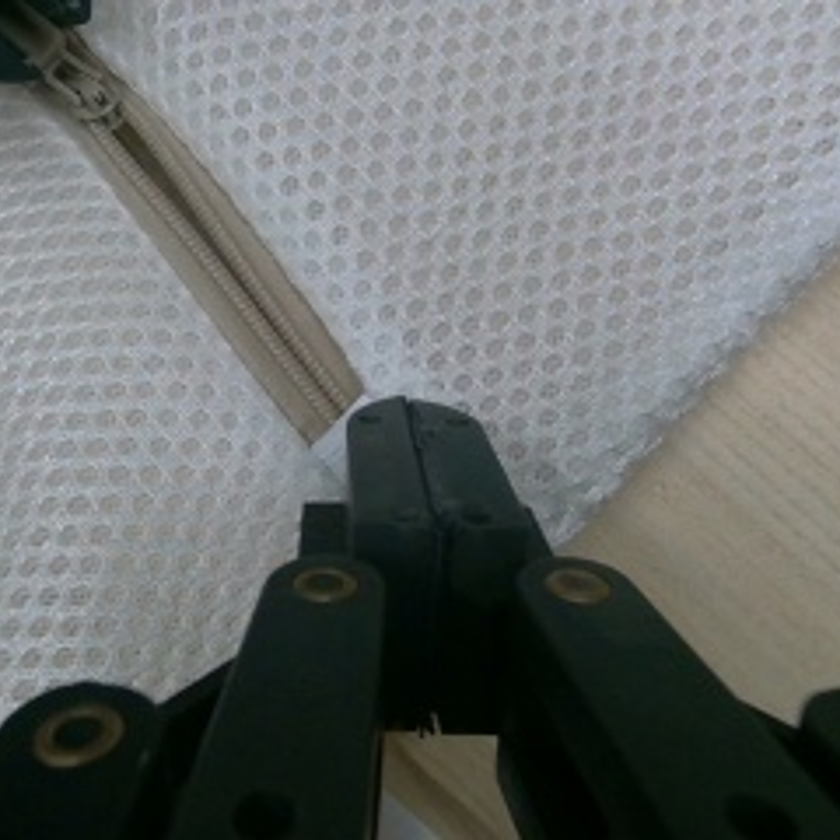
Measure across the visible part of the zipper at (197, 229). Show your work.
Actual size ≈ 1.3 cm
Edges: (166, 253), (233, 203)
Size in the image = √((233 − 166)² + (253 − 203)²) = 84 px
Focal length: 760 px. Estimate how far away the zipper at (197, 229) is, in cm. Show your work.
Depth = focal length × actual size ÷ size in the image = 760 × 1.3 ÷ 84 = 11.8 cm
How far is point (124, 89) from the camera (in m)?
0.121
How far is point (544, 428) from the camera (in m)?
0.096
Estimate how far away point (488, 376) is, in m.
0.101
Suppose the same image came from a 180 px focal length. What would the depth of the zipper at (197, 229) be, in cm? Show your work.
Depth = focal length × actual size ÷ size in the image = 180 × 1.3 ÷ 84 = 2.8 cm
